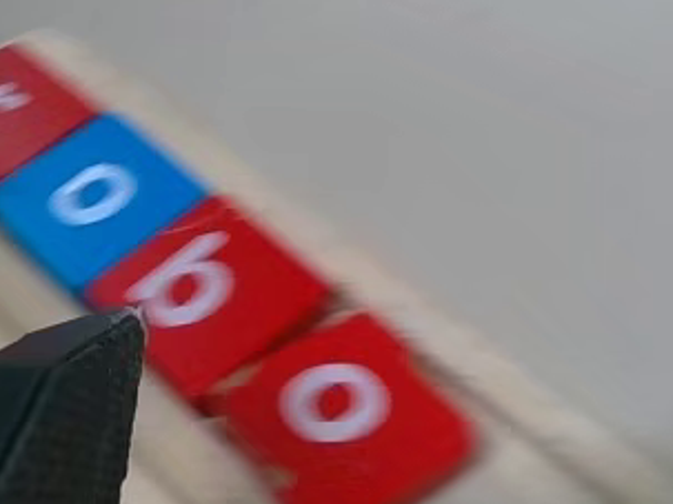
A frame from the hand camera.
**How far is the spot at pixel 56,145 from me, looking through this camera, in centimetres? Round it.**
16 cm.

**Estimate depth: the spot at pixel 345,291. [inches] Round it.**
6 in.

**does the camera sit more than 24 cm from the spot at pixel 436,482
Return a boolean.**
False

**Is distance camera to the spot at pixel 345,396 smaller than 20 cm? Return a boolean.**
True

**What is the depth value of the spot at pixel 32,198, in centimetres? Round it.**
16 cm.

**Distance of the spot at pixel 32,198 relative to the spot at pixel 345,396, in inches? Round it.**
3 in.

